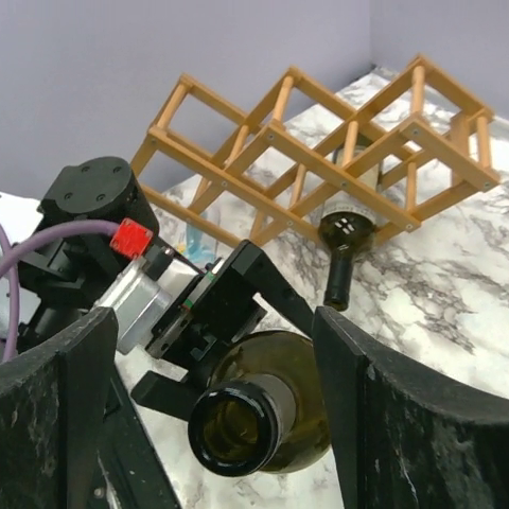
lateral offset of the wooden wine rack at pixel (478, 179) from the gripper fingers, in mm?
It's 268 millimetres right.
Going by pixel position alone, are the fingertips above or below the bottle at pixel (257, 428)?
The fingertips appear above the bottle at pixel (257, 428) in the image.
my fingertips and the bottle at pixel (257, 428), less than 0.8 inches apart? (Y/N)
N.
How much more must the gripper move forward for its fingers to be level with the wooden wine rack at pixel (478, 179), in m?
Roughly 0.295 metres.
